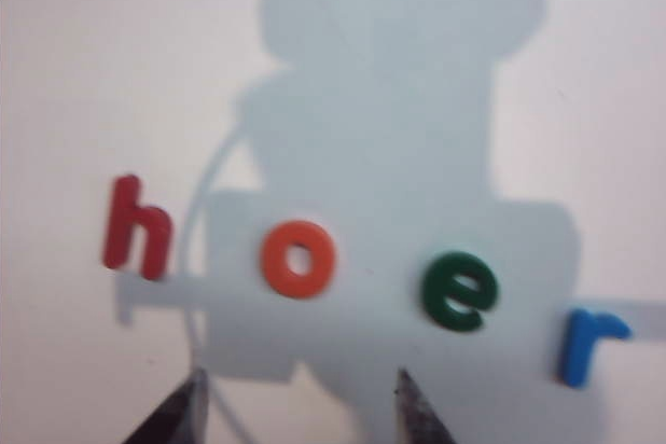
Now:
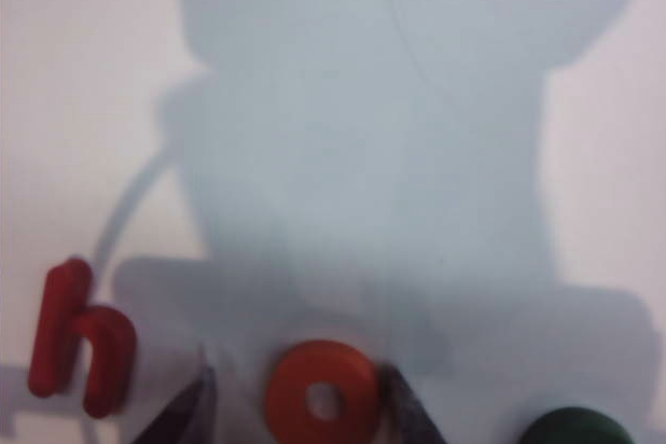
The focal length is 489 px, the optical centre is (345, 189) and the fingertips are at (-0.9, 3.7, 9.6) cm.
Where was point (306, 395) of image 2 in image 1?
[285, 251]
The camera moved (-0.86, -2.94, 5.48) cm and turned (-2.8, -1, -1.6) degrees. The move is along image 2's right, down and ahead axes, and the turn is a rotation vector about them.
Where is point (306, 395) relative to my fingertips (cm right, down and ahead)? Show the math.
In image 1: (285, 251)
Lens distortion: small
Corrected for the turn = (285, 251) rotated by (2.8, 1, 1.6) degrees = (293, 225)
Disparity in y = 225 - 395 = -170 px
Pixels from centre = 225 - 189 = 36 px
Depth = (focal length * move down - pixels from centre * move ahead) / disparity = (489 * (-2.94) - 36 * 5.48) / (-170) = (-1437.66 - 197.28) / (-170) = -1634.94 / (-170) = 9.6 cm
Right of the camera = (x - centre x) * depth / focal length = (306 - 345) * 9.6 / 489 = -0.8 cm
Down from the camera = (y - centre y) * depth / focal length = (395 - 189) * 9.6 / 489 = 4.0 cm
From the fingertips = (right, down, depth) - fingertips = (-0.8, 4.0, 9.6) - (-0.9, 3.7, 9.6) = (0.1, 0.3, 0.0) cm
Between the fingers? yes
